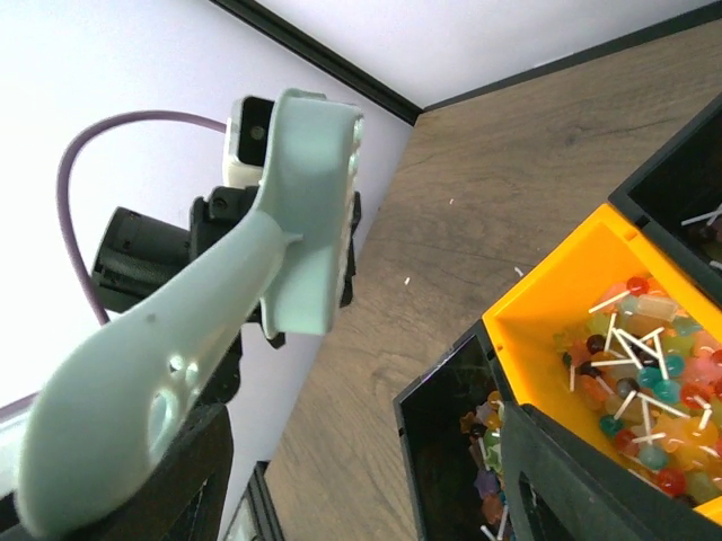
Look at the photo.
Query: The gripper stays where it is. In which sideways direction in the picture should the back black bin at (675, 186) be moved to line up with it?
Result: left
Query: Is the yellow bin at (605, 250) positioned left of the gripper?
Result: nope
